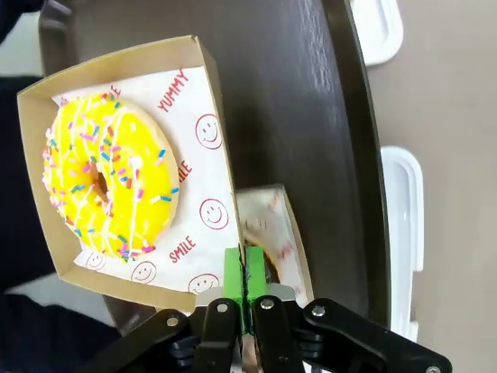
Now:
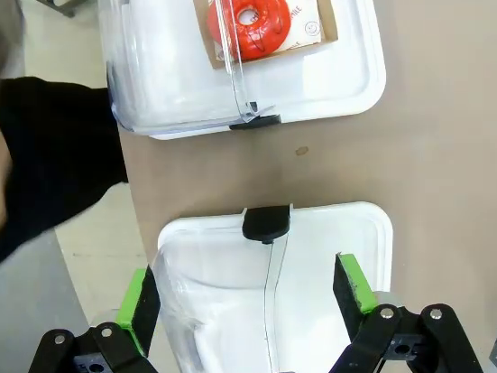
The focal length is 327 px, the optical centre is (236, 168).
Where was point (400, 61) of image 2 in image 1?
[417, 19]
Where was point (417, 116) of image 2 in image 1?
[437, 68]
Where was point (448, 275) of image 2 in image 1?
[482, 229]
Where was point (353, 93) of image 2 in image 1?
[375, 46]
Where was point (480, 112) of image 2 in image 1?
out of view
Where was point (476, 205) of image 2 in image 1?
out of view
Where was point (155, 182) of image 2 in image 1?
hidden
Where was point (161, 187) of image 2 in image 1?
hidden
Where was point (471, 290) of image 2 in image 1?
out of view
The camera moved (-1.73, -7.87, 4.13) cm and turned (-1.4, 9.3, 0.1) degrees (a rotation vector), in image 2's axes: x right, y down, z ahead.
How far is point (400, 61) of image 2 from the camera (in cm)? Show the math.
Match in image 1: (417, 19)
Lens distortion: too large to triangulate
Estimated depth ≈ 34.6 cm
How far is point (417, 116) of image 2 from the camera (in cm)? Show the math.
Match in image 1: (437, 68)
Lens distortion: too large to triangulate
Estimated depth ≈ 35.7 cm
